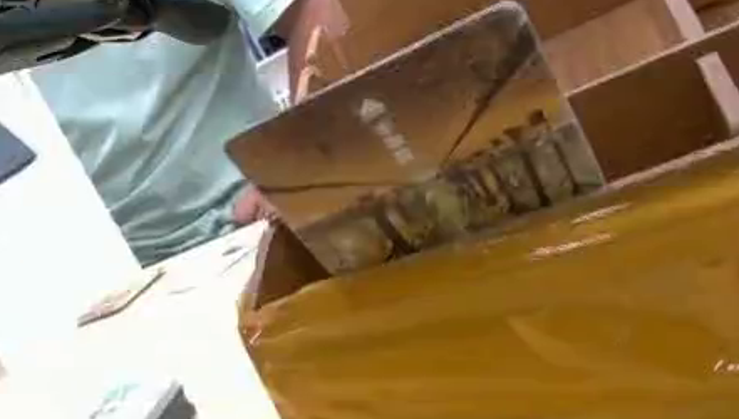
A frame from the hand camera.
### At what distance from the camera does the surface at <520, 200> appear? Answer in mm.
Approximately 131 mm

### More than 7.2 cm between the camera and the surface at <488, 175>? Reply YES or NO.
YES

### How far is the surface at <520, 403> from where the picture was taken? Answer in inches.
Approximately 5.5 in

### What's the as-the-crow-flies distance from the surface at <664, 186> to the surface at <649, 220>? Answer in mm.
Approximately 6 mm

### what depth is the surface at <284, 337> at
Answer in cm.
Approximately 14.7 cm

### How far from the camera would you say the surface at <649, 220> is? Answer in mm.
Approximately 122 mm

